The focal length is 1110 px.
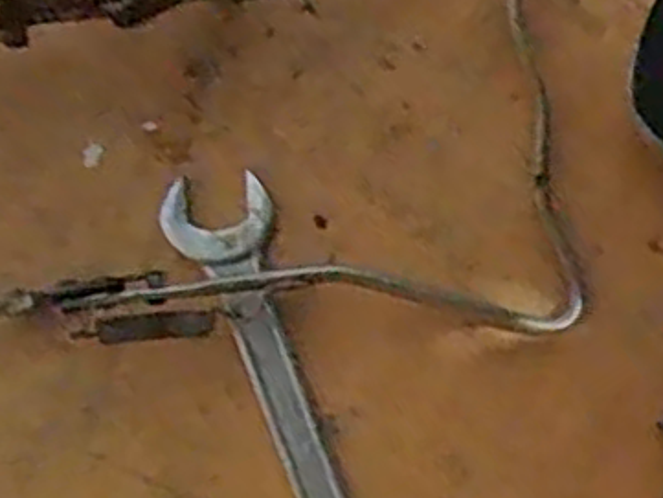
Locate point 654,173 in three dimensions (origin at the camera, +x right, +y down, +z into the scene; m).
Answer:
(0.184, -0.043, 0.617)

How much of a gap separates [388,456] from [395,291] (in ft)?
0.298

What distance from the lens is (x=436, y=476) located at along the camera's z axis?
1.991ft

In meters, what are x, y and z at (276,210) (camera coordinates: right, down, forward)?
(-0.031, -0.022, 0.635)

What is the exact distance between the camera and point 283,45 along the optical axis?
64.6cm

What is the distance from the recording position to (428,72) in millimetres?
658

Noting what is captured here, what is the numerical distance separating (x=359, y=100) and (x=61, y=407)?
24.3 cm

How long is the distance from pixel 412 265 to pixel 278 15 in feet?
0.534

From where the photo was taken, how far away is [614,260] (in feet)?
2.009

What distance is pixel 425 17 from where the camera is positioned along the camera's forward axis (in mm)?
652

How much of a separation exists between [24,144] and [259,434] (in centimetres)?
21.4

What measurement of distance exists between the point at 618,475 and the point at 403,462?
11.7cm

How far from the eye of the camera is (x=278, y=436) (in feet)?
2.006

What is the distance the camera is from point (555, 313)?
24.12 inches

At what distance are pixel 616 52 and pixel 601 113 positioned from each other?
0.144 ft

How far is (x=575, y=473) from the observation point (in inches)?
23.59

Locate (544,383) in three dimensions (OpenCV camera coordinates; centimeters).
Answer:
(11.8, 7.4, 60.8)

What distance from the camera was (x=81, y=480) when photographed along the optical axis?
2.032 ft
